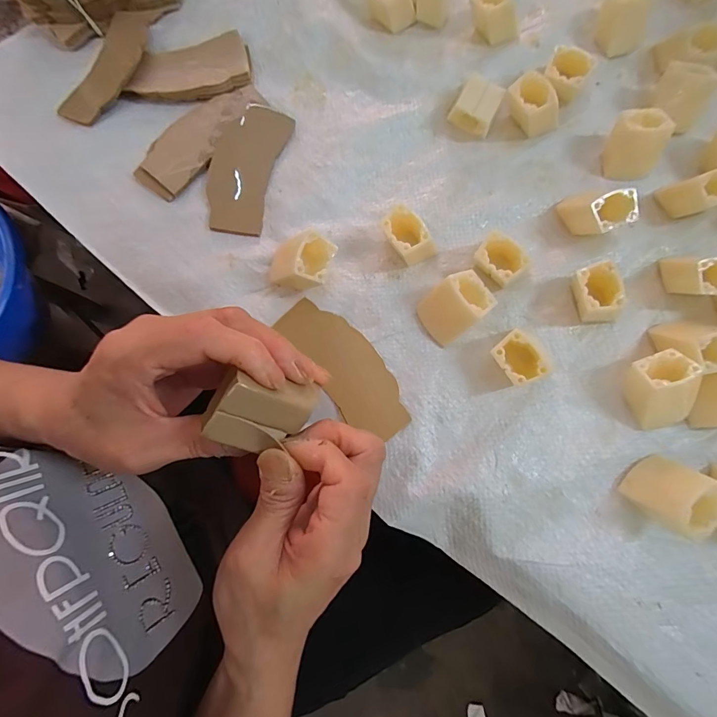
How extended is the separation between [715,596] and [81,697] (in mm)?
355

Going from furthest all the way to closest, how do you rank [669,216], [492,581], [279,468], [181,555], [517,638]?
[517,638], [669,216], [492,581], [181,555], [279,468]

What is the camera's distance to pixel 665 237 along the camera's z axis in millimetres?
309

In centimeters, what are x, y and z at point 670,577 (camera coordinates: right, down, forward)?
(20.0, 14.1, 25.3)

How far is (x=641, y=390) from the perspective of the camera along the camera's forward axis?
260mm

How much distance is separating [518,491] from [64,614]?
0.837 ft

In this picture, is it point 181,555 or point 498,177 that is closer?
point 181,555

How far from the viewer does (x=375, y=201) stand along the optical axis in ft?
1.050

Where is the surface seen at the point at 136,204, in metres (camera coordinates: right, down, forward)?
(-0.177, -0.122, 0.314)

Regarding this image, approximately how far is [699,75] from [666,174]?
0.076m

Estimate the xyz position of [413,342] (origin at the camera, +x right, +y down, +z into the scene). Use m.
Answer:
(0.041, -0.012, 0.291)

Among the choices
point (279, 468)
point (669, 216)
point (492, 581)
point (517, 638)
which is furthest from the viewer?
point (517, 638)

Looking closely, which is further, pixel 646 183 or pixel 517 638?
pixel 517 638

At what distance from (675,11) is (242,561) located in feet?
1.924

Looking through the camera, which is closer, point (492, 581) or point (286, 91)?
point (492, 581)

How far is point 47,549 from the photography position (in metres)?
0.194

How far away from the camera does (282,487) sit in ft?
0.577

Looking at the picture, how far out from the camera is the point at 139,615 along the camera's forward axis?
221mm

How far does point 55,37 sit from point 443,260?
392mm

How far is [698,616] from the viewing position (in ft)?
0.814

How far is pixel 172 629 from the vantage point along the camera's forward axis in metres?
0.230

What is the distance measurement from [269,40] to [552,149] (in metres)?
0.262

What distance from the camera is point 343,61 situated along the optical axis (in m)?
0.340
